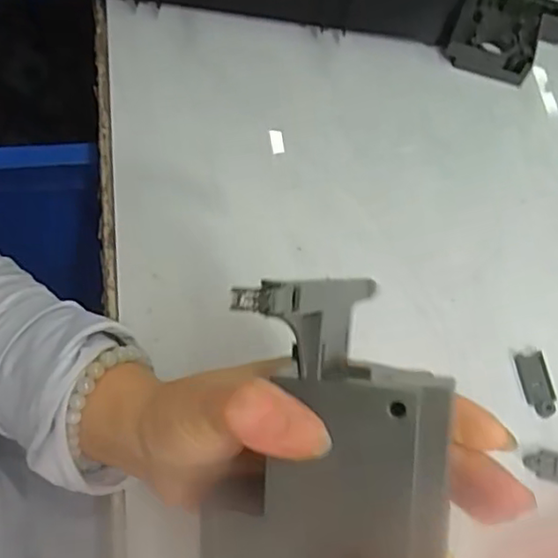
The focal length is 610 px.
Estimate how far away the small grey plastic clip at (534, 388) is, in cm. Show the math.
Endpoints: (525, 350), (546, 419)
True span ≈ 4.0 cm
Span in the image = √((546 − 525)² + (419 − 350)²) = 72 px
Depth = focal length × true span ÷ span in the image = 610 × 4.0 ÷ 72 = 33.9 cm
